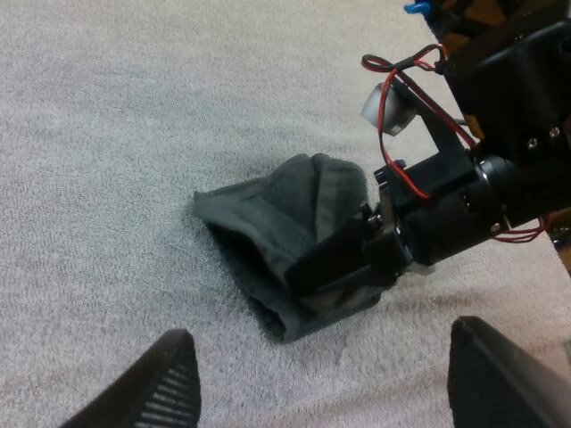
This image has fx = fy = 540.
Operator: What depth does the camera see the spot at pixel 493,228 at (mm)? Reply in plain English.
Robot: The camera sees the spot at pixel 493,228 at a depth of 268 mm.
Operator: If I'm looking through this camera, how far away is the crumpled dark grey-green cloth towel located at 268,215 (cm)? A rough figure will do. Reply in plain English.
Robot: From the lens, the crumpled dark grey-green cloth towel located at 268,215 is about 37 cm away.
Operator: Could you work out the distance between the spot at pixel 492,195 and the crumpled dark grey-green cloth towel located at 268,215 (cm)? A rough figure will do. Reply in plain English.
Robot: The Euclidean distance from the spot at pixel 492,195 to the crumpled dark grey-green cloth towel located at 268,215 measures 16 cm.
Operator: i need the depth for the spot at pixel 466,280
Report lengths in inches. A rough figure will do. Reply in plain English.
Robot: The spot at pixel 466,280 appears at a camera distance of 18 in.
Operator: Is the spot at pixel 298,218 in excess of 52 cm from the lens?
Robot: No
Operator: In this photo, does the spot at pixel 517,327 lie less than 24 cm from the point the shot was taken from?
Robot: No
